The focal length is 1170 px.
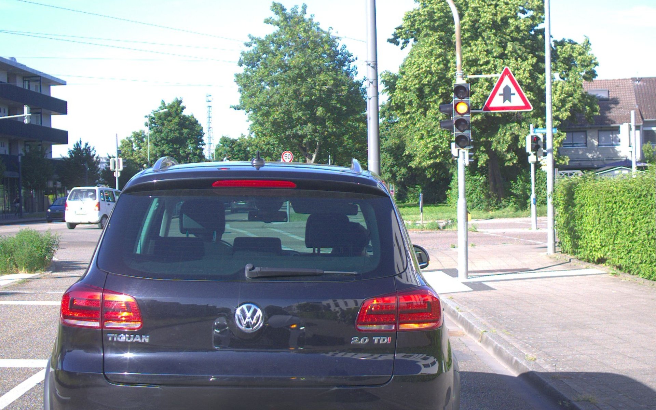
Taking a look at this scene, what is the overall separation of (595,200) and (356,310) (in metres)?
16.7

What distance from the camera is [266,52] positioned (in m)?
68.3

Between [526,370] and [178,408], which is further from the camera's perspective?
[526,370]

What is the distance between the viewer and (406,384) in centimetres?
486

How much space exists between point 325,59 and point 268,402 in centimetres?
6229

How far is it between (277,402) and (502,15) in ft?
150

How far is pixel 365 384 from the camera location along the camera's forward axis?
15.3 ft

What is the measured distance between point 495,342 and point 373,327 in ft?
23.4

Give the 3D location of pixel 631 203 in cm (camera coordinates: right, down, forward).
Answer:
(478, 4, 1834)

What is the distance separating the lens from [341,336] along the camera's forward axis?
4.65 metres

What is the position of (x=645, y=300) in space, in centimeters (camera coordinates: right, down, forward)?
(405, 125, 1482)

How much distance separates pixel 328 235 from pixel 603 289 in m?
12.5

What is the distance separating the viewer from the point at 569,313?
1354cm

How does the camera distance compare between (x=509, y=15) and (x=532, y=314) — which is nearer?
(x=532, y=314)

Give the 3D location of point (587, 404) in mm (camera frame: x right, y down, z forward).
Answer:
(1773, 1370, 7920)

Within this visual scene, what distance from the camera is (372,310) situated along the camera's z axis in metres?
4.73

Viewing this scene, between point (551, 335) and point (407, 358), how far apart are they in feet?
23.4

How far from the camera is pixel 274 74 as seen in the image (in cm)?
6771

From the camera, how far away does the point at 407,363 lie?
4788 mm

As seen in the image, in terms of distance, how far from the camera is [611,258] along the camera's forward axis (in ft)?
67.2

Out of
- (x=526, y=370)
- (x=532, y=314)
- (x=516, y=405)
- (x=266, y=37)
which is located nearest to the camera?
(x=516, y=405)

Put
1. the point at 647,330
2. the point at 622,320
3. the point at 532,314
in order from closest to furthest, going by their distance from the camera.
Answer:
1. the point at 647,330
2. the point at 622,320
3. the point at 532,314

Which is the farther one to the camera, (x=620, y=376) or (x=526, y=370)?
(x=526, y=370)
